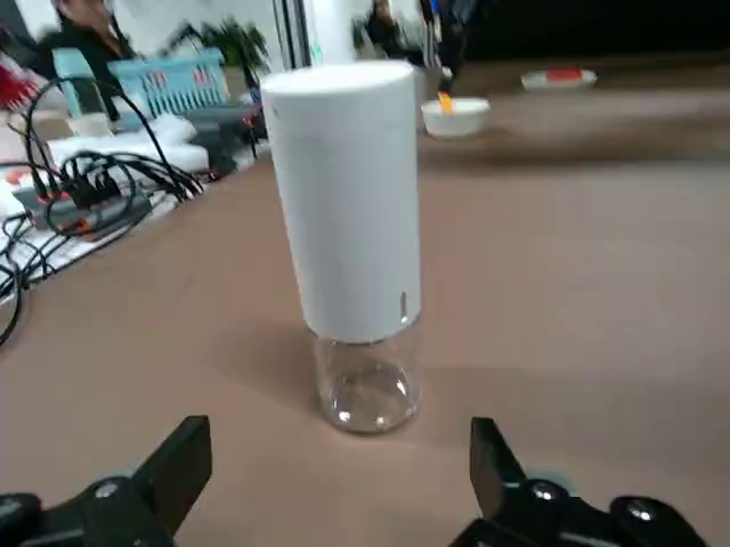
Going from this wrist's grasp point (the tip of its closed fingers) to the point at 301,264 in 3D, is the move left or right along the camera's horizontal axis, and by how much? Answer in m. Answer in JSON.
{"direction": "left", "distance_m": 0.021}

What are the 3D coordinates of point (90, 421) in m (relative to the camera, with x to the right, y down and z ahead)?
(-0.172, 0.088, 0.272)

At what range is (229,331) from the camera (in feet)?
1.121

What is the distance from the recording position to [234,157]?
80.2 cm

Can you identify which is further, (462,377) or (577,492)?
(462,377)

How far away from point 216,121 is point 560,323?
0.748m

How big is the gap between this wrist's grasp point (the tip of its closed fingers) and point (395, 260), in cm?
7.2

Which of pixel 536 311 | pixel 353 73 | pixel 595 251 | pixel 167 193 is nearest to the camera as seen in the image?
pixel 353 73

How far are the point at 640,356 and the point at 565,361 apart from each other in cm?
4.7

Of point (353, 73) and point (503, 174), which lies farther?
point (503, 174)

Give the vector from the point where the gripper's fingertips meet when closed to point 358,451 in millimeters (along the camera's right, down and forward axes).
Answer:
(4, 42, 80)

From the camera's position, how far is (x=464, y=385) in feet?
0.883

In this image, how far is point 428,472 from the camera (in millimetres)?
221

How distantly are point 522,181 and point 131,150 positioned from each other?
542 mm

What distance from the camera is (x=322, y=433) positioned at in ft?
0.817

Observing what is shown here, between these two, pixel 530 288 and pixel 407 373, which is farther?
pixel 530 288

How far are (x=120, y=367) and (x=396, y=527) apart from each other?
0.747 feet

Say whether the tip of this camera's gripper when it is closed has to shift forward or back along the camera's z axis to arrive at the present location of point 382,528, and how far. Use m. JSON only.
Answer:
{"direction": "forward", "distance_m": 0.043}

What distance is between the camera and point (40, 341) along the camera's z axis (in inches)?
13.88

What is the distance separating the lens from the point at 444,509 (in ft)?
0.667

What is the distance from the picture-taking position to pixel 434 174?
2.012ft

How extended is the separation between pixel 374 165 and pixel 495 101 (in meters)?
0.980

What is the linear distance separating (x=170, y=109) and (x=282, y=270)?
99.1cm

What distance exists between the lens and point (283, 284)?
0.395m

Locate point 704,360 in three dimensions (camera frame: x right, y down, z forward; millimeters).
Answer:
(205, 49, 267)

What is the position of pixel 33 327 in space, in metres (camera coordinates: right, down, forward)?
(-0.283, 0.041, 0.372)

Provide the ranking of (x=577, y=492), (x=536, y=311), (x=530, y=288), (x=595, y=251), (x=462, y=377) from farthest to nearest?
(x=595, y=251) → (x=530, y=288) → (x=536, y=311) → (x=462, y=377) → (x=577, y=492)
